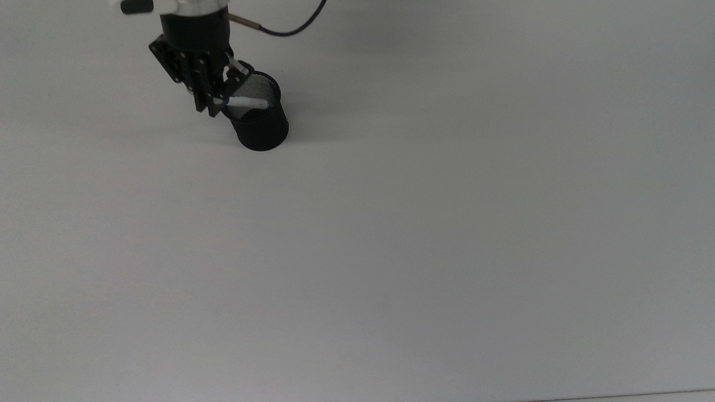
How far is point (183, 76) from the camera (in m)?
0.72
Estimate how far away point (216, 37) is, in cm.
65.8
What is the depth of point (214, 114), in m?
0.77
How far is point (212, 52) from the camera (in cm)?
68.0
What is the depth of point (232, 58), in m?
0.70
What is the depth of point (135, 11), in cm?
59.4
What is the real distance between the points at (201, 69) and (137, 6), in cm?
11.8
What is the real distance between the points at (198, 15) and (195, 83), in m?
0.12
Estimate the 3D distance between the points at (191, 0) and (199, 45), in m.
0.06
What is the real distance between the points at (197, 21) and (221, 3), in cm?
3.2
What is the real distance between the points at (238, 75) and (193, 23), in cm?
8.7
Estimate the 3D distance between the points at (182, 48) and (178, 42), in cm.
0.8
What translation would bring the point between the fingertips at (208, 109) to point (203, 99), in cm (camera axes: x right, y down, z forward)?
-0.3, -1.3, -1.0
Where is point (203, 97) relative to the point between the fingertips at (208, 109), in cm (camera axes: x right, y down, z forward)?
-0.3, -1.4, -1.1
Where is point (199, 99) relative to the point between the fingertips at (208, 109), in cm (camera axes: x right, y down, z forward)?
-0.5, -1.1, -2.0
